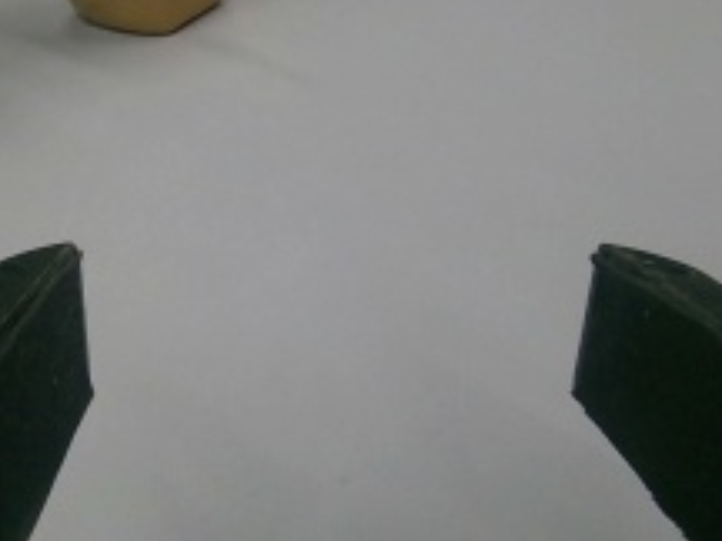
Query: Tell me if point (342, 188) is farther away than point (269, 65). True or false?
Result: false
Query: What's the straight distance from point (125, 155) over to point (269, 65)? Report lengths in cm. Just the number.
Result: 8.6
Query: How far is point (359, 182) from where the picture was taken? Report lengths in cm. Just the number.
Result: 25.3
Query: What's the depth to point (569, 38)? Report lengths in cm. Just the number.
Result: 32.9
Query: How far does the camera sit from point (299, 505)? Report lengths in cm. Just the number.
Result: 16.2
